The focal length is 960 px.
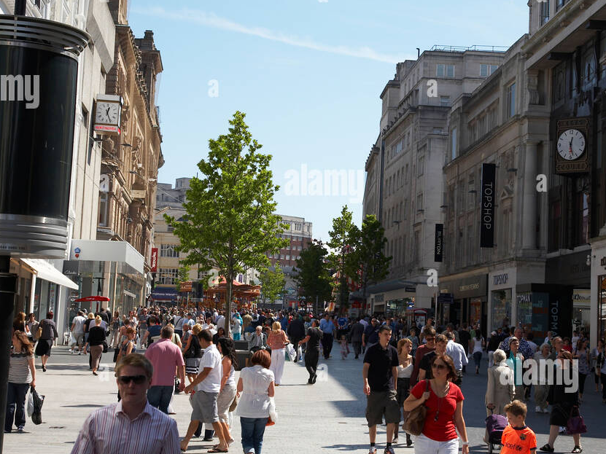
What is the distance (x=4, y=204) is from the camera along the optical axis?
9855mm

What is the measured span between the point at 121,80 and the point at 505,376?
172 ft

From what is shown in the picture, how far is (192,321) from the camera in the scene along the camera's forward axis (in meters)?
41.3

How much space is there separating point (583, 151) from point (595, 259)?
5818mm

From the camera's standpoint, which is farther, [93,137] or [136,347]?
[93,137]

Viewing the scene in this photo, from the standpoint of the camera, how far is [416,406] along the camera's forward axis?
9.27 metres

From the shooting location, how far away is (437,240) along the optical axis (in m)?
70.6

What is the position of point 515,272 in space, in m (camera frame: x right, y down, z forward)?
(11.12, 2.41, 50.23)

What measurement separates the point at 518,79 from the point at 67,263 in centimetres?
2571

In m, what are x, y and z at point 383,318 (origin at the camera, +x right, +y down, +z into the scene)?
(5.12, 5.86, 61.40)

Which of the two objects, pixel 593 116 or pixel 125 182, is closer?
pixel 593 116

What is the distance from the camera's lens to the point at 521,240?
5062 cm

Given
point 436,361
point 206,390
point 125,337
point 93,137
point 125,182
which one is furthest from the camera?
point 125,182

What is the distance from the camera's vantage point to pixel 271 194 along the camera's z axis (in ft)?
181

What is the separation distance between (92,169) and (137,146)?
24.5m

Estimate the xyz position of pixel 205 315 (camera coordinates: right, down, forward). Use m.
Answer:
(-6.14, 5.60, 60.80)

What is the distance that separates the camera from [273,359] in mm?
26842

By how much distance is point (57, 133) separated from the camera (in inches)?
400

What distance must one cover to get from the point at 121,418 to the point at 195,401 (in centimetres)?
927

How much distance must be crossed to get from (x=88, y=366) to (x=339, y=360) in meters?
13.9

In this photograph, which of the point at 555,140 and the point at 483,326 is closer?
the point at 555,140

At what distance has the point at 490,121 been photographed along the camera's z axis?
60759 millimetres

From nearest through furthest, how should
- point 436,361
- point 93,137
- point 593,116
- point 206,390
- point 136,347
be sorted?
point 436,361 → point 206,390 → point 136,347 → point 593,116 → point 93,137
